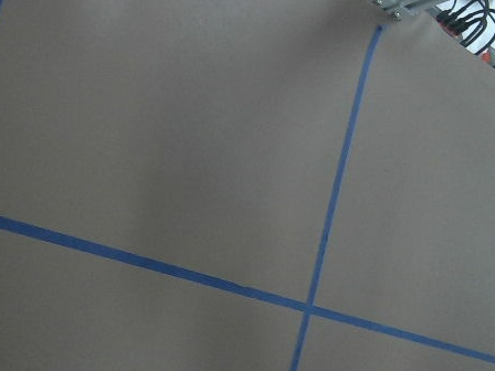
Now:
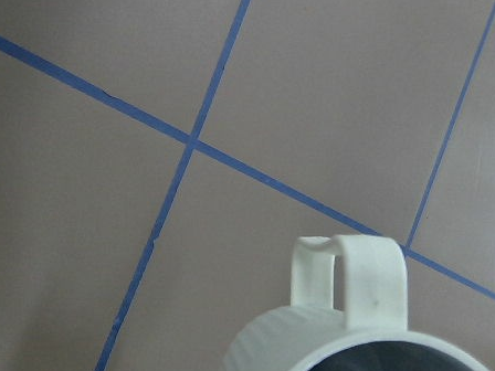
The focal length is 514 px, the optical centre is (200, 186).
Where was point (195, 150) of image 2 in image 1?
[311, 315]
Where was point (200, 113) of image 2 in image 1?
[312, 282]
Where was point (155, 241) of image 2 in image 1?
out of view
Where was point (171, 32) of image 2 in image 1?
[282, 221]
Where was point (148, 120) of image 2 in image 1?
[271, 299]
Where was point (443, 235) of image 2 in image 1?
out of view
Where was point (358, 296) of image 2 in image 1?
out of view
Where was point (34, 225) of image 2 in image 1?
out of view
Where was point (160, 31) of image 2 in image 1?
[273, 222]
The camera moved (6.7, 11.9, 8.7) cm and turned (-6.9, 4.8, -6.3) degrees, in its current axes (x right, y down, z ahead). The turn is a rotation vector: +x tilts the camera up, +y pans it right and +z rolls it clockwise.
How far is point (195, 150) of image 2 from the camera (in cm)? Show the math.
Match in image 1: (311, 315)
Lens distortion: small
Corrected for the turn = (311, 315) rotated by (6.9, -4.8, 6.3) degrees = (254, 258)
Shift in y = 258 - 150 = 108 px
Pixels from centre = 258 - 186 = 72 px
Depth = (focal length * move down - pixels from centre * move ahead) / shift = (514 * 11.9 - 72 * 8.7) / 108 = (6116.6 - 626.4) / 108 = 5490.2 / 108 = 50.8 cm
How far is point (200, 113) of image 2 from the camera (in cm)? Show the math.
Match in image 1: (312, 282)
Lens distortion: small
Corrected for the turn = (312, 282) rotated by (6.9, -4.8, 6.3) degrees = (259, 227)
Shift in y = 227 - 113 = 114 px
Pixels from centre = 227 - 186 = 41 px
Depth = (focal length * move down - pixels from centre * move ahead) / shift = (514 * 11.9 - 41 * 8.7) / 114 = (6116.6 - 356.7) / 114 = 5759.9 / 114 = 50.5 cm
